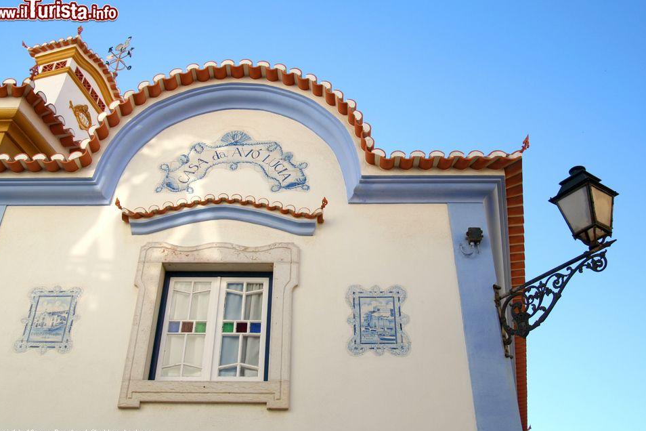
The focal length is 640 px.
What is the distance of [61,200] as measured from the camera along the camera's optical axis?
6.75 m

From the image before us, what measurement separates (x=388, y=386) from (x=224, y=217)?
2.36 metres

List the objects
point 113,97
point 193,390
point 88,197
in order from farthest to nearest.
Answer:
1. point 113,97
2. point 88,197
3. point 193,390

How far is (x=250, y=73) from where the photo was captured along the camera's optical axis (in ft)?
24.3

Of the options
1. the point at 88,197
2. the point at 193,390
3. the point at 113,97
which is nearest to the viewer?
the point at 193,390

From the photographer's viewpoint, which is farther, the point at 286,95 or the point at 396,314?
the point at 286,95

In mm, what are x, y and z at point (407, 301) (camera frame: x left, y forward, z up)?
(-770, 5878, -789)

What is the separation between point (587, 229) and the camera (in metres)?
5.17

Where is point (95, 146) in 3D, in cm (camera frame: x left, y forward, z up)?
(242, 682, 74)

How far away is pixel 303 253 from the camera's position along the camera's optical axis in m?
6.24

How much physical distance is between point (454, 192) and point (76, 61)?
8.21m

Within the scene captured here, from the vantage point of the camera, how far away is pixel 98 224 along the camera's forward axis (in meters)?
6.55

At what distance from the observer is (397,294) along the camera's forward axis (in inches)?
233

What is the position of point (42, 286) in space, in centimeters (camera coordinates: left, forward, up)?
(267, 610, -67)

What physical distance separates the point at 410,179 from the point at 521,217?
136 centimetres

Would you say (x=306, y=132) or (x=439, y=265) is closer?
(x=439, y=265)

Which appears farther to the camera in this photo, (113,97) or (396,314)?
(113,97)

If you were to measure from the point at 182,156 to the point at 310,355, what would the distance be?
2844 millimetres

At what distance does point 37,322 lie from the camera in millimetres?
5873

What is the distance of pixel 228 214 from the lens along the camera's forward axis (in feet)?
21.2

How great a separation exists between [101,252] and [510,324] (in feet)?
13.2

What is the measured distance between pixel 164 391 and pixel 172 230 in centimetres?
172

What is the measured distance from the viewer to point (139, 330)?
574 cm
